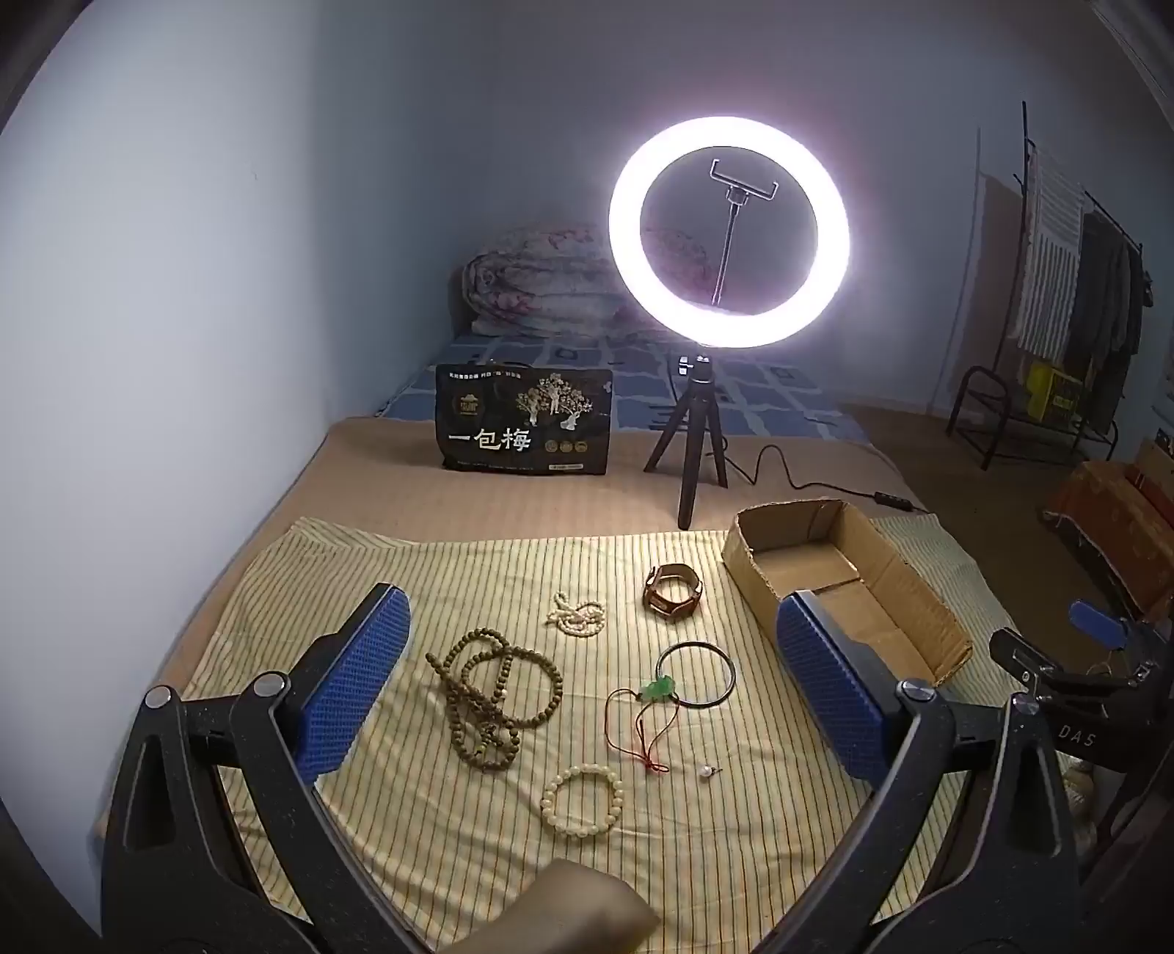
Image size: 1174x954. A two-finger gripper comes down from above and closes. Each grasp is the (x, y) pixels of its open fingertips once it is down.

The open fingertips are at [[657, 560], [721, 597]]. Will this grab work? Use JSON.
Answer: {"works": false, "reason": "blocked"}

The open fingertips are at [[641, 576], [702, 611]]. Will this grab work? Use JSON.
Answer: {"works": true}

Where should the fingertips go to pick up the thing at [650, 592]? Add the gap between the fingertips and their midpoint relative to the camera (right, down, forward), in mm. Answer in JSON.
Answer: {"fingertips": [[642, 577], [704, 606]], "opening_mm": 69, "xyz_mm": [82, 125, 421]}

